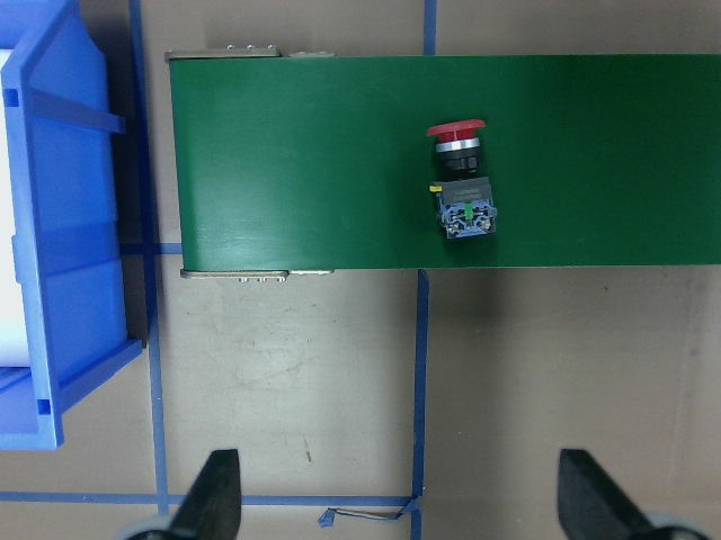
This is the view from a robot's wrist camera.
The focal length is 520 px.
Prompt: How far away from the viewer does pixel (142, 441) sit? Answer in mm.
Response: 484 millimeters

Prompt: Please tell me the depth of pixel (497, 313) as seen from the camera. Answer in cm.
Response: 46.4 centimeters

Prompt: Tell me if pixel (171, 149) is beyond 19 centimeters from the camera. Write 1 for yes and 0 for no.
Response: 1

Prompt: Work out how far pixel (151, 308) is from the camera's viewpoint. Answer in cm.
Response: 46.4 centimeters

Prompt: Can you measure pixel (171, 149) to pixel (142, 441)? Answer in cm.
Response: 26.8 centimeters

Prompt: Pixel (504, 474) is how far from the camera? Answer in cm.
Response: 48.8 centimeters

